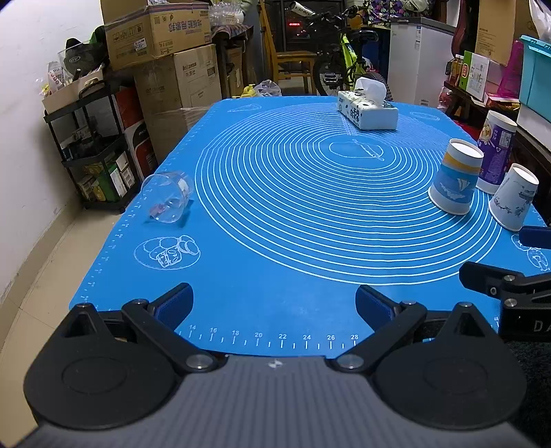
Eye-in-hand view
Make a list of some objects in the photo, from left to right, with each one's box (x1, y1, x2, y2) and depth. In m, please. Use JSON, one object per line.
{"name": "black storage rack", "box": [44, 80, 141, 213], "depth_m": 0.981}
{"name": "cardboard box", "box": [105, 2, 211, 70], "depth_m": 0.671}
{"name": "cardboard box", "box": [134, 44, 221, 115], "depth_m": 0.954}
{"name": "cardboard box", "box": [145, 106, 210, 163], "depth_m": 1.067}
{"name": "cardboard box", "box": [226, 47, 244, 96], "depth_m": 1.595}
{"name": "wooden chair", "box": [259, 0, 317, 94], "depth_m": 1.840}
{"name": "green bicycle", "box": [289, 2, 392, 101], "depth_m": 1.467}
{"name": "tissue box", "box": [338, 90, 398, 130], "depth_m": 0.458}
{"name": "white refrigerator", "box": [388, 17, 455, 108], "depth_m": 1.098}
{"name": "white paper cup", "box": [428, 139, 484, 215], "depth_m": 0.276}

